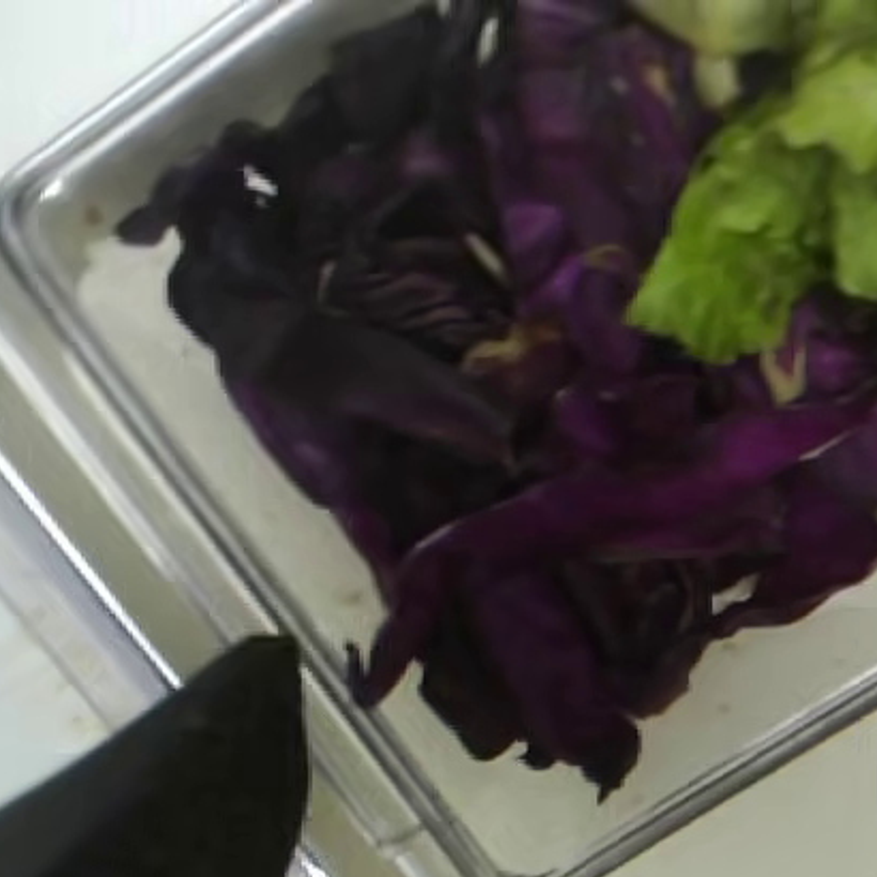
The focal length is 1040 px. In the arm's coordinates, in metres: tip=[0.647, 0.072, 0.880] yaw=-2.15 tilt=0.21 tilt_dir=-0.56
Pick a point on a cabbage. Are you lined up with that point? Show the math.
Cabbage: at (563, 490)
Where the gripper would land: (592, 572)
Error right in the picture ≈ -0.005 m
Error up in the picture ≈ 0.016 m
Picture right, in the arm's axes = (cos(yaw), sin(yaw)) = (cos(-2.15), sin(-2.15)) = (-0.547, -0.837)
Picture up, in the arm's axes = (-sin(yaw), cos(yaw)) = (0.837, -0.547)
Move = error right × picture right + error up × picture up = -0.005 × (-0.547, -0.837) + 0.016 × (0.837, -0.547) = (0.016, -0.005) m
Target = tip + move = (0.647, 0.072) + (0.016, -0.005) = (0.663, 0.067) m
Distance to move = √(0.016² + (-0.005)²) = 0.017 m
Lined up (within 0.02 m)? 0.017 < 0.02, so yes
